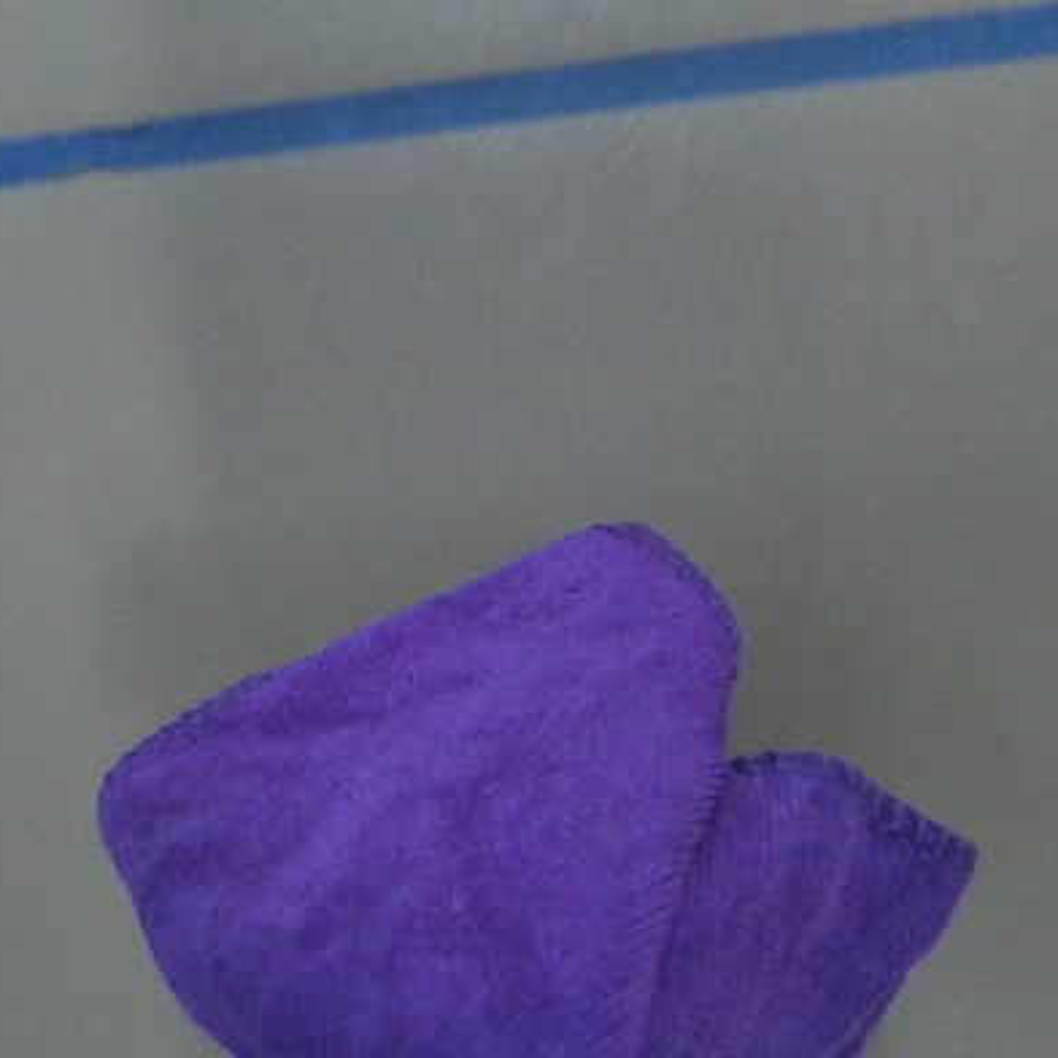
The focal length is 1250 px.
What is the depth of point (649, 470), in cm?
24.4
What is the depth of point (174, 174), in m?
0.26
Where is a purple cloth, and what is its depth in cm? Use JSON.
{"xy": [568, 867], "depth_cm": 16.9}
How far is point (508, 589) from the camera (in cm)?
21.2
